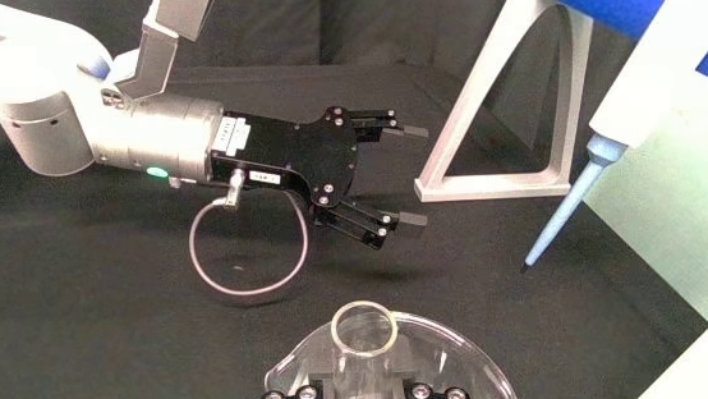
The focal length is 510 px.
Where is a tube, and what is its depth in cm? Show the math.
Pixel: (363, 326)
Edges: (334, 377), (391, 377)
Span in the image = 391 - 334 = 57 px
True span ≈ 1.6 cm
Distance = focal length * true span / span in the image = 510 * 1.6 / 57 = 14.3 cm
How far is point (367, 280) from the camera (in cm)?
41.1
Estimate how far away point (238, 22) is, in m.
0.72
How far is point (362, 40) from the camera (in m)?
0.79
